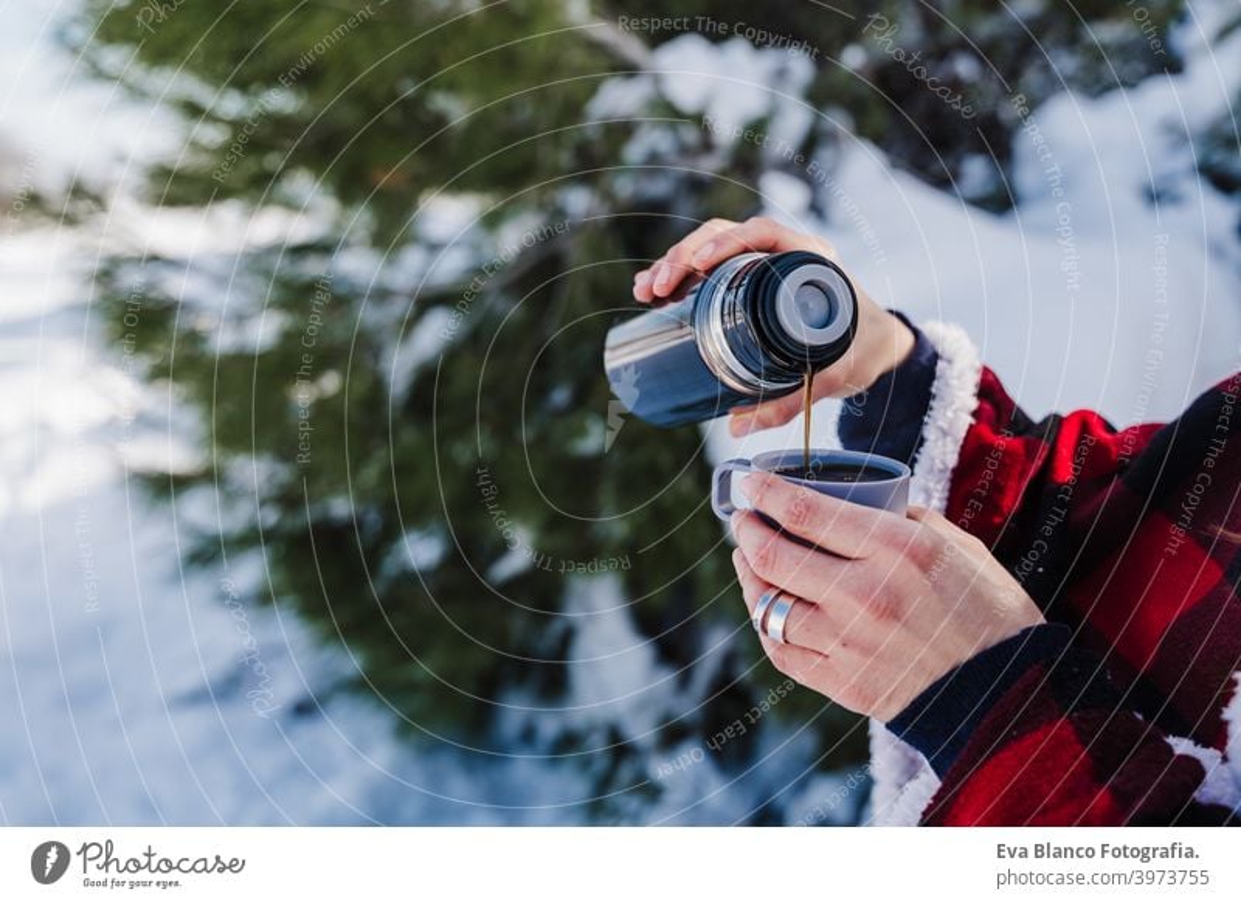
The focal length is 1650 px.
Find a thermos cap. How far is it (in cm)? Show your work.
Position in the image: (813, 304)
Edges: (805, 264), (822, 345)
Span in the image = √((822 - 805)² + (345 - 264)²) = 83 px
True span ≈ 4.1 cm
Depth = focal length × true span / span in the image = 1650 × 4.1 / 83 = 81.5 cm
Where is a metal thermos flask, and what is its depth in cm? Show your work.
Position in the image: (734, 339)
Edges: (613, 388), (852, 289)
Span in the image = √((852 - 613)² + (388 - 289)²) = 259 px
True span ≈ 13.7 cm
Depth = focal length × true span / span in the image = 1650 × 13.7 / 259 = 87.3 cm
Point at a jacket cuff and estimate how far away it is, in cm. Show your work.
Position in the image: (973, 694)
Edges: (909, 743), (1061, 624)
Span in the image = √((1061 - 909)² + (743 - 624)²) = 193 px
True span ≈ 11.0 cm
Depth = focal length × true span / span in the image = 1650 × 11.0 / 193 = 94.0 cm
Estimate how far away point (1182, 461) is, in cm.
101.2
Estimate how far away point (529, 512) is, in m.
1.25
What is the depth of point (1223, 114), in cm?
115.3
